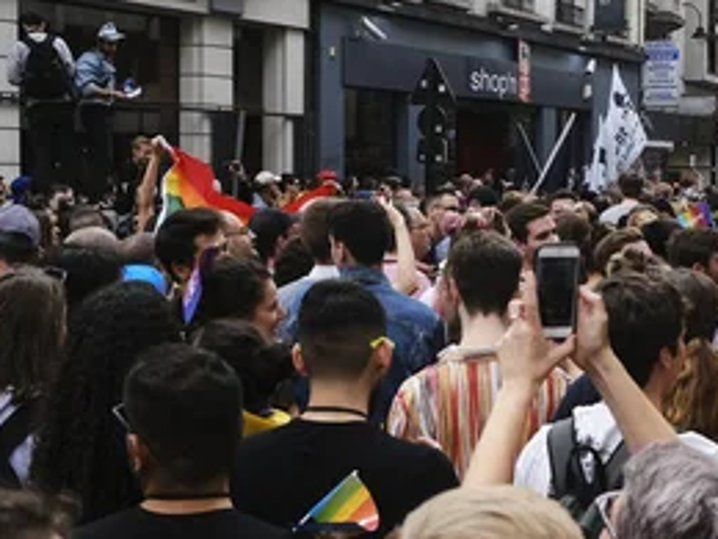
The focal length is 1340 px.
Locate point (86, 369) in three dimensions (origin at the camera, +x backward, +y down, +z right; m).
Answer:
(-3.92, 0.28, -0.76)

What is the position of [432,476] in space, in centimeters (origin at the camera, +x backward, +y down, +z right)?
(-356, 55, 20)

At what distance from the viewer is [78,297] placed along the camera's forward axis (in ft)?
18.9

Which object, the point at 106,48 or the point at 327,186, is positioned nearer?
the point at 327,186

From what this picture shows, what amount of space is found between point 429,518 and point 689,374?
248cm

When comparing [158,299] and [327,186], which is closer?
[158,299]

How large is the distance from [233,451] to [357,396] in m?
0.73

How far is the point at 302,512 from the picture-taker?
3.52 metres

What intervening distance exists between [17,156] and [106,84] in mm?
4678

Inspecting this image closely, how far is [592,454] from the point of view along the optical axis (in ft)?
12.4

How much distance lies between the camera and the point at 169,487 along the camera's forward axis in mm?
3092

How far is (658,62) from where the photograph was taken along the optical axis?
37.5 m

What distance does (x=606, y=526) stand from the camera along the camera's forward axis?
272 cm

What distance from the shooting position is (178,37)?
833 inches

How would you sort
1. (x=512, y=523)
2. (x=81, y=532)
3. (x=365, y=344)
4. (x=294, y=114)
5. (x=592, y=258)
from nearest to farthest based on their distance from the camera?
(x=512, y=523), (x=81, y=532), (x=365, y=344), (x=592, y=258), (x=294, y=114)

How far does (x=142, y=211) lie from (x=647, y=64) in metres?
29.9

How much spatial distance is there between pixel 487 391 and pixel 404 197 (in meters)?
8.33

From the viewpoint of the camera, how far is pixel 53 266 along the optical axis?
5976 millimetres

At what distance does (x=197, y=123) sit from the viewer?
2089 centimetres

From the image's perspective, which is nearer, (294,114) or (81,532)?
(81,532)

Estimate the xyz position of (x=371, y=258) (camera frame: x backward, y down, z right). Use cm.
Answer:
(-623, -5, 6)

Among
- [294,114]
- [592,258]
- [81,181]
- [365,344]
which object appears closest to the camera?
[365,344]

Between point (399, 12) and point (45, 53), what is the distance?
13.7 metres
